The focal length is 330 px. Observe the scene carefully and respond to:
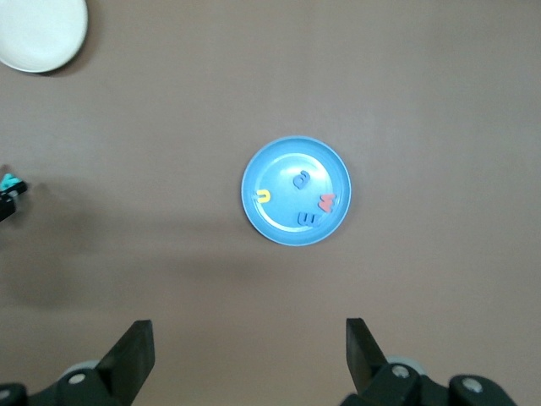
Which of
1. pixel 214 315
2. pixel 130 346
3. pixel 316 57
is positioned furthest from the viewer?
pixel 214 315

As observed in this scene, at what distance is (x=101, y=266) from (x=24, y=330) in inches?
8.19

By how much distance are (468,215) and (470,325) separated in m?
0.213

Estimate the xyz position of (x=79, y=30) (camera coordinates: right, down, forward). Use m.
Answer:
(-0.349, -0.316, 0.587)

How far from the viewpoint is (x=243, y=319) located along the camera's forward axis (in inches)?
24.97

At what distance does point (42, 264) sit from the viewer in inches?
25.13

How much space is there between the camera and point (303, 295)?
628 millimetres

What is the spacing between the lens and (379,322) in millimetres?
628

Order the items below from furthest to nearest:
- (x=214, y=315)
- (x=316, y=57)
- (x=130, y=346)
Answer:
1. (x=214, y=315)
2. (x=316, y=57)
3. (x=130, y=346)

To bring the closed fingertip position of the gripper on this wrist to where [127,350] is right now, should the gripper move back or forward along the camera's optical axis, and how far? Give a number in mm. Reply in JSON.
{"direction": "back", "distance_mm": 42}

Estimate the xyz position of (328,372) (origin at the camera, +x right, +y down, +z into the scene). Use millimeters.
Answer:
(110, 330, 638)

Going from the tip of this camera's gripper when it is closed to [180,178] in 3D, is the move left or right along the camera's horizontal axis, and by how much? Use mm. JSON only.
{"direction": "left", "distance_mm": 163}

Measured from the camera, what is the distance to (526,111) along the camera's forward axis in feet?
1.939

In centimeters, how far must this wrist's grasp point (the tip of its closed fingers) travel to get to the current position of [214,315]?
50.7

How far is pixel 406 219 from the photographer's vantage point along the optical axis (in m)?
0.613

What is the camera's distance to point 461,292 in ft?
2.034

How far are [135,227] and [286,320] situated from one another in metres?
0.343

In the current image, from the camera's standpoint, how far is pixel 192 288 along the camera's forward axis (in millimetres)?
633

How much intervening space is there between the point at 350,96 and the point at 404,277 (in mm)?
355

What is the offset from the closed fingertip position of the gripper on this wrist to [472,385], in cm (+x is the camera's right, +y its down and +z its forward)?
(6.9, -0.7, -7.0)

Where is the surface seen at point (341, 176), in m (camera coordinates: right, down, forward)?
(0.126, -0.051, 0.594)

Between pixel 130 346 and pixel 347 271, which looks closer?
pixel 130 346

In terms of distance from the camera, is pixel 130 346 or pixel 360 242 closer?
pixel 130 346

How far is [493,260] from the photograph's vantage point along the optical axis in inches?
24.17

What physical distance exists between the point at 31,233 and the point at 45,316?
0.167m

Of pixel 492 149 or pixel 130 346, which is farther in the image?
pixel 492 149

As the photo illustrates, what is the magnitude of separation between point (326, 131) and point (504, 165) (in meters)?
0.335
